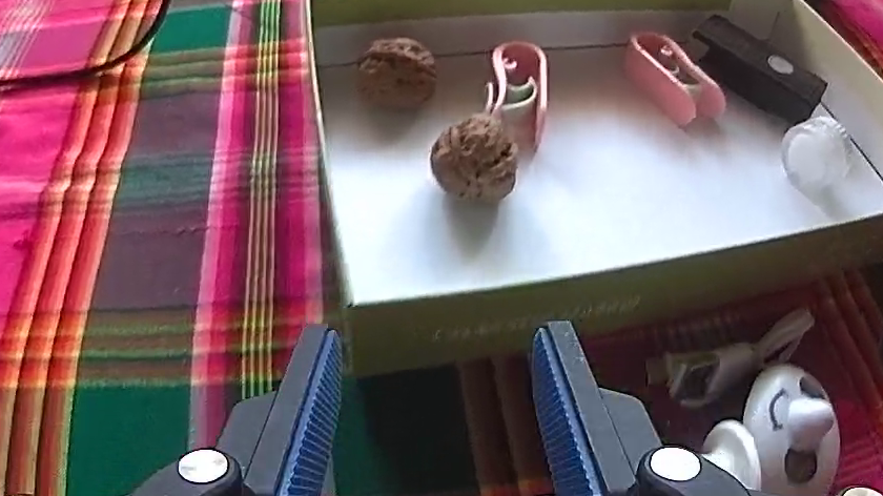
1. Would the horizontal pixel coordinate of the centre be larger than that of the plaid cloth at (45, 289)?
yes
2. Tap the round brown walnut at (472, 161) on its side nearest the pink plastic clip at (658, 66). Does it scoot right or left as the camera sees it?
left
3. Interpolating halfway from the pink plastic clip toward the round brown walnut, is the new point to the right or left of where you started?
left
